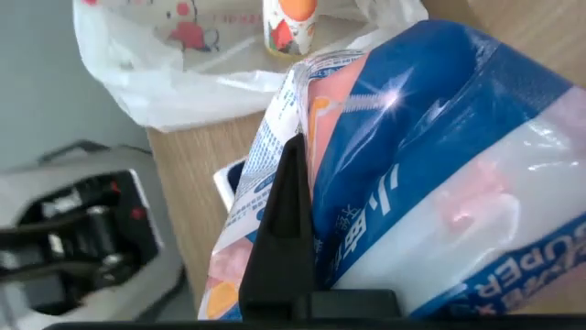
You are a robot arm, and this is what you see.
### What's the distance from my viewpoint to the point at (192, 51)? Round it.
38cm.

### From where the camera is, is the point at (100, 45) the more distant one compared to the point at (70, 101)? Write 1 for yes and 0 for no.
0

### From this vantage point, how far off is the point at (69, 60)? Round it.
118cm.

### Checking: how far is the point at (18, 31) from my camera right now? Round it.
119cm.

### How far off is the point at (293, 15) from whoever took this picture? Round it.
31cm.

